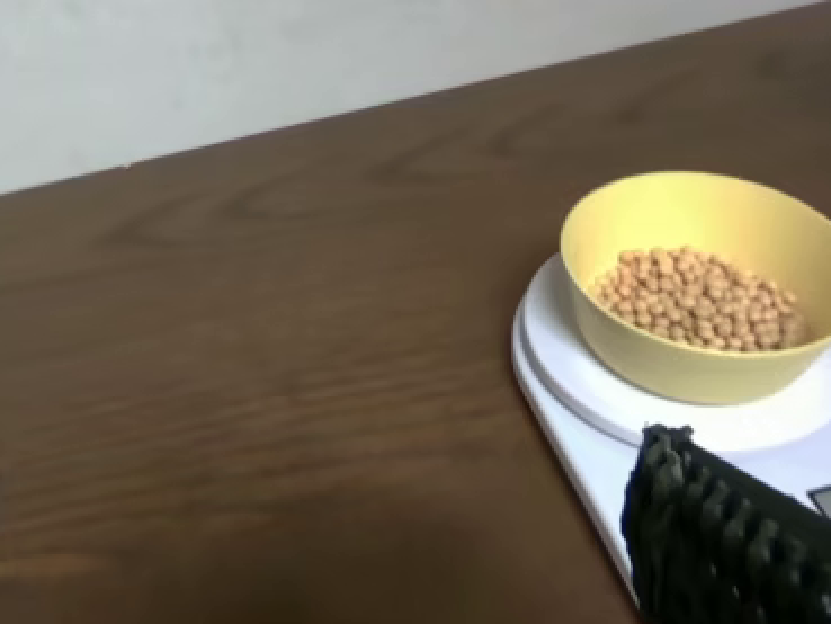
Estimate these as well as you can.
How far must the jaws travel forward to reach the level of the scale at (600, 395)?
A: 0.186 m
B: 0.358 m
C: 0.689 m

A

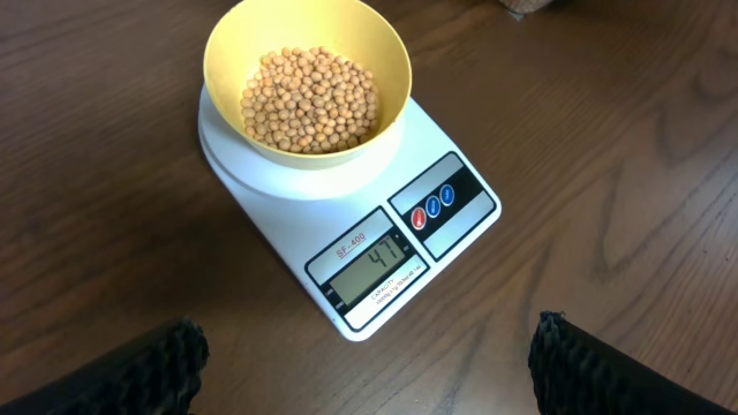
How far must the jaws travel forward to reach the level of the white scale at (288, 219)?
A: 0.149 m
B: 0.101 m

A

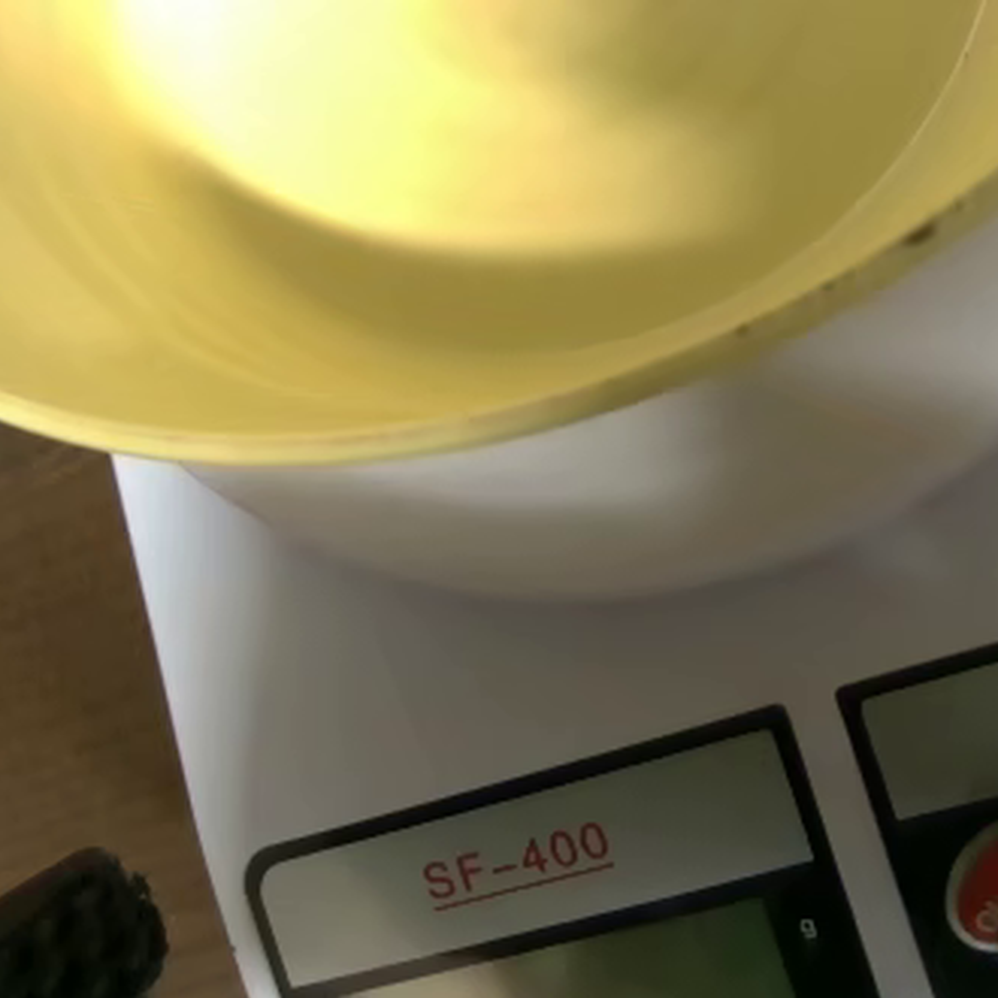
How far must the jaws travel forward to reach the level of the pale yellow-green bowl at (415, 246)?
A: 0.083 m
B: 0.052 m
C: 0.032 m
D: 0.132 m

C

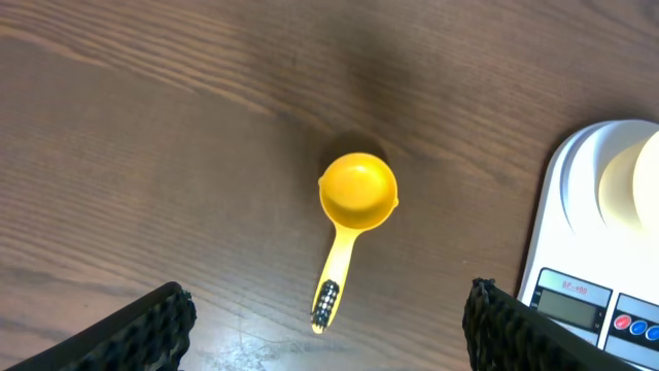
How far must the jaws travel forward to reach the level of the scoop at (354, 196)?
A: 0.093 m
B: 0.200 m

B

